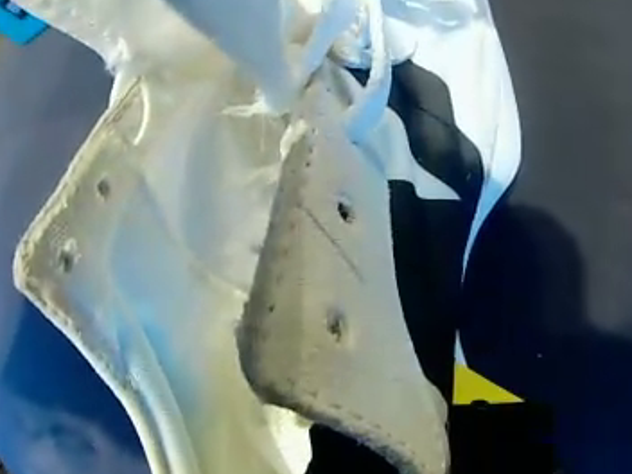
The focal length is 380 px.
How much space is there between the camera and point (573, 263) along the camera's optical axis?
139 mm

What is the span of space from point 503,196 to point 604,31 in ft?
0.38

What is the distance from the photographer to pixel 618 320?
0.13 m

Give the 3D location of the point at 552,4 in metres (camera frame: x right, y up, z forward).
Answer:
(0.119, 0.131, 0.148)

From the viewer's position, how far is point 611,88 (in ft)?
0.44

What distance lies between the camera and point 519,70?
0.504 feet

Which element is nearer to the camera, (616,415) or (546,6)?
(616,415)

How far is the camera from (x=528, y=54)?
0.499 ft

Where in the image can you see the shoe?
(198,250)

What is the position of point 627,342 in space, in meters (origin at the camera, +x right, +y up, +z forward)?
(0.138, -0.052, 0.125)

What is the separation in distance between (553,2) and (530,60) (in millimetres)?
46

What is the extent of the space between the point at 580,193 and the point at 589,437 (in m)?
0.12

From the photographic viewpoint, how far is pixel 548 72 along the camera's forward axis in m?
0.15

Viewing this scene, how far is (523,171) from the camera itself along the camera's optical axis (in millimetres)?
150

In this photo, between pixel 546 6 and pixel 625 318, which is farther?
pixel 546 6

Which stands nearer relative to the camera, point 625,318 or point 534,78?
point 625,318

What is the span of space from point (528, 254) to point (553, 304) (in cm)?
2.6

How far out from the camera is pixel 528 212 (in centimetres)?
14.8
